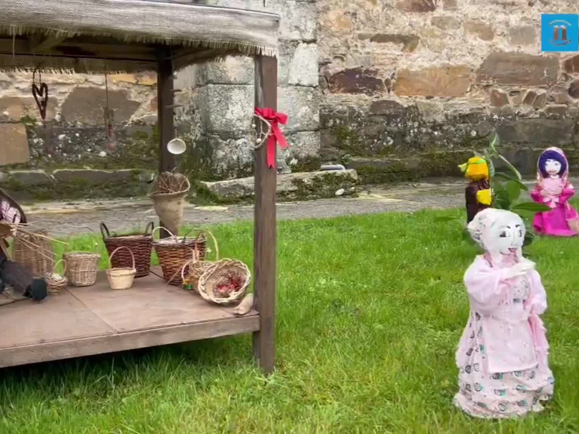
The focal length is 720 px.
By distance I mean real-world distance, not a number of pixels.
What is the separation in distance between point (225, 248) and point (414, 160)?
436 centimetres

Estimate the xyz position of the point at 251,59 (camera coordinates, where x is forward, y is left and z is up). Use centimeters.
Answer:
(740, 40, 162)

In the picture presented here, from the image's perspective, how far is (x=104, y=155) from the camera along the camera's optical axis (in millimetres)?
7419

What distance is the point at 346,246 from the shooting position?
5.32 meters

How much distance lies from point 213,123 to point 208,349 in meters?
4.18

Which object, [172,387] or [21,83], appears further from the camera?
[21,83]

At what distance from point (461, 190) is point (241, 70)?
2.96m

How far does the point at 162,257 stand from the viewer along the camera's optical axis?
12.1 ft

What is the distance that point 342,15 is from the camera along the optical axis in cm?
839

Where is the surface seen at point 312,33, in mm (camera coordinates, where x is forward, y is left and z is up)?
(7782, -251, 1995)

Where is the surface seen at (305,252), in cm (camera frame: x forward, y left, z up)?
(512, -11, -26)

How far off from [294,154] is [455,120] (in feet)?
8.11

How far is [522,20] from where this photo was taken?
9.19 m

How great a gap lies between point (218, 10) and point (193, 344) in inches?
62.6

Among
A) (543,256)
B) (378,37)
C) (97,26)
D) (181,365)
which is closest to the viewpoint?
(97,26)

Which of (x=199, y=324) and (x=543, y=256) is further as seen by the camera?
(x=543, y=256)

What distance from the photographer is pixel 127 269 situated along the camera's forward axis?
3.57 m

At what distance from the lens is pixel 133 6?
2.58 m

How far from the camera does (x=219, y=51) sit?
3.20m

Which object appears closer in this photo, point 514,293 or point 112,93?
point 514,293

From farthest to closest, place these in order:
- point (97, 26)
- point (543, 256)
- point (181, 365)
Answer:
point (543, 256) → point (181, 365) → point (97, 26)

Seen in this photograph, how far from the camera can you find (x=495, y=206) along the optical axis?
14.7 feet

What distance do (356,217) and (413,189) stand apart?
219 centimetres
